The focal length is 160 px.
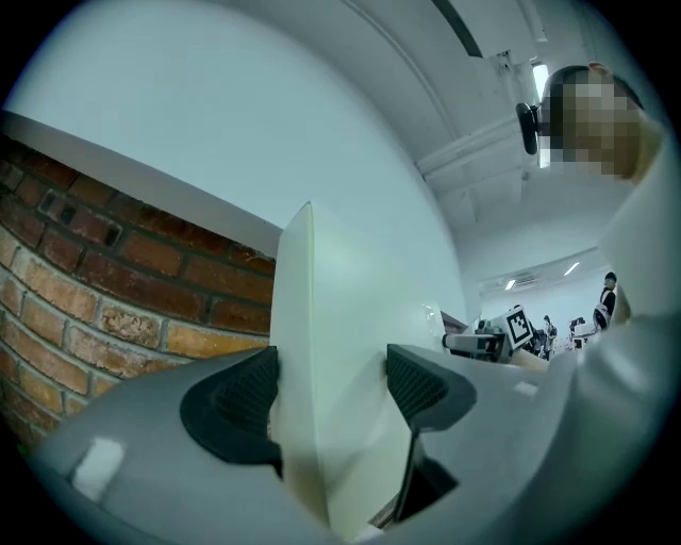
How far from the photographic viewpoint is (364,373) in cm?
8.5

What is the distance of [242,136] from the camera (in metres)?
0.164

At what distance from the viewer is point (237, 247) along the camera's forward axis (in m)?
0.270

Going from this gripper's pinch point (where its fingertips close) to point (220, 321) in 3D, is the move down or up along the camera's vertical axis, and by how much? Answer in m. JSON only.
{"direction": "down", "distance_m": 0.032}

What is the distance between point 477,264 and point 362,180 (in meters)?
3.159

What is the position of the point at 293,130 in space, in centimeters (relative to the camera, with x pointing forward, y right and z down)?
(23.9, -8.6, -26.5)

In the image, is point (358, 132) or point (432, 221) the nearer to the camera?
point (358, 132)

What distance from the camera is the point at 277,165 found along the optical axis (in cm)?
20.0

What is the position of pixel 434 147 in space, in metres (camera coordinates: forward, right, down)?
(1.345, 1.047, -1.354)

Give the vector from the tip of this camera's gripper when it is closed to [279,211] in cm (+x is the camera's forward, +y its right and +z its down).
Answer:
(8.0, -8.3, -12.9)

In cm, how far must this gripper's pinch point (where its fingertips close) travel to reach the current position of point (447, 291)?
108.8

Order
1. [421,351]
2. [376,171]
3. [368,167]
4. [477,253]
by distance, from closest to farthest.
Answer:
[421,351]
[368,167]
[376,171]
[477,253]

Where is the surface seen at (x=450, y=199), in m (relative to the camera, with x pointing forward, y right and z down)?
(2.138, 1.782, -1.141)

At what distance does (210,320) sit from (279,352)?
0.219 meters

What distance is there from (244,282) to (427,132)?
2.019 m

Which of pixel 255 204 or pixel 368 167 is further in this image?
pixel 368 167

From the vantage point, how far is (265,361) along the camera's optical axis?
0.228 ft

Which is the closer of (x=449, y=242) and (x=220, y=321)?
(x=220, y=321)

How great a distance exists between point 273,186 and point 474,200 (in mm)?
3126

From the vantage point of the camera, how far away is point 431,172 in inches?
58.17

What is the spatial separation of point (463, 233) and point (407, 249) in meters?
3.212

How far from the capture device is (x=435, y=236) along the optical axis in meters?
1.033

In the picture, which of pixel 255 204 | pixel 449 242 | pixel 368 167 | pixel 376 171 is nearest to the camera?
pixel 255 204

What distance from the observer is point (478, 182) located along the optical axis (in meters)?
1.704

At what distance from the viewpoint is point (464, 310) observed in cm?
177.3

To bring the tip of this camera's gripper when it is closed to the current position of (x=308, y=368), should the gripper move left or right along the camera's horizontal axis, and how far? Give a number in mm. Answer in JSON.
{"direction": "left", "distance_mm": 22}

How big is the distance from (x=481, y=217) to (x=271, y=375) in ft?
12.006
